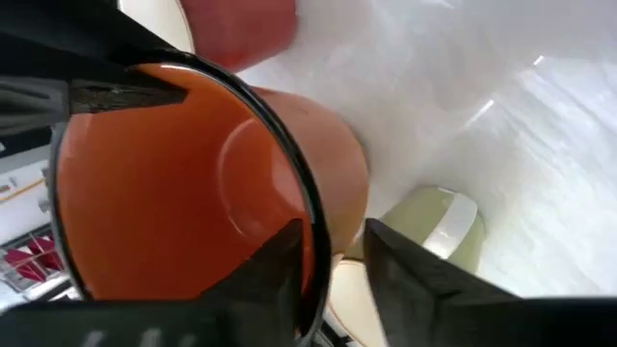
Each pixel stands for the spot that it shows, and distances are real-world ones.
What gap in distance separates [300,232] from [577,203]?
221mm

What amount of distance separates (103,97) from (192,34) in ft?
0.397

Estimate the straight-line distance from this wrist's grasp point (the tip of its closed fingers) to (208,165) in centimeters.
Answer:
8.2

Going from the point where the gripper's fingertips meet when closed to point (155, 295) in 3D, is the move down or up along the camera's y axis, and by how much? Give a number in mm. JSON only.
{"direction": "down", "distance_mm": 33}

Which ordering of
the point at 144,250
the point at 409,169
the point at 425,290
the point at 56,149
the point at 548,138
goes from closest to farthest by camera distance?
the point at 425,290, the point at 56,149, the point at 144,250, the point at 548,138, the point at 409,169

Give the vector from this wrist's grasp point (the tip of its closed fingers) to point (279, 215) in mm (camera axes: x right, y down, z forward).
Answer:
(-26, 1, 49)

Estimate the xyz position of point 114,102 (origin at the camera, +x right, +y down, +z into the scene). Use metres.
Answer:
(-0.062, -0.023, 0.098)

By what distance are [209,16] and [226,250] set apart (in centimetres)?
14.8

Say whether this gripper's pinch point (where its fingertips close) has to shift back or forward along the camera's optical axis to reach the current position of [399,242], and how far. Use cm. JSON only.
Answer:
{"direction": "back", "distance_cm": 2.8}

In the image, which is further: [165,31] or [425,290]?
[165,31]

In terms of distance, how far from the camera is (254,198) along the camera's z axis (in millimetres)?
161

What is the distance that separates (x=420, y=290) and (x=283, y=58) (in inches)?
11.60

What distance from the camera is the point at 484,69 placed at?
20.8cm

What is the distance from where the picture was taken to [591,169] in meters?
0.196

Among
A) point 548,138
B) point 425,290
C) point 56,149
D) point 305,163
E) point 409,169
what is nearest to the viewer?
point 425,290

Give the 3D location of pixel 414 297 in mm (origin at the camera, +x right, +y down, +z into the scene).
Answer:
(22, 26, 67)

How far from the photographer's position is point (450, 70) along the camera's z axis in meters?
0.222

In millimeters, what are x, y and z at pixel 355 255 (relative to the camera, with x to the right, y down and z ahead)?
(28, 51, 199)

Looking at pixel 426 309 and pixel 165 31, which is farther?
pixel 165 31

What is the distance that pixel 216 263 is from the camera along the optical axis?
151 millimetres

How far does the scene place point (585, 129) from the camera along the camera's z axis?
18.9 cm

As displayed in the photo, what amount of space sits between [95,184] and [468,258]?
0.236m

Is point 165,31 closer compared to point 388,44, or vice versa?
point 165,31

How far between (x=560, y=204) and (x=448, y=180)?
0.077 metres

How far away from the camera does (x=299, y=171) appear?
3.29 inches

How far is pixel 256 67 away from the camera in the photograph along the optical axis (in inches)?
13.64

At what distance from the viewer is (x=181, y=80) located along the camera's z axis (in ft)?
0.332
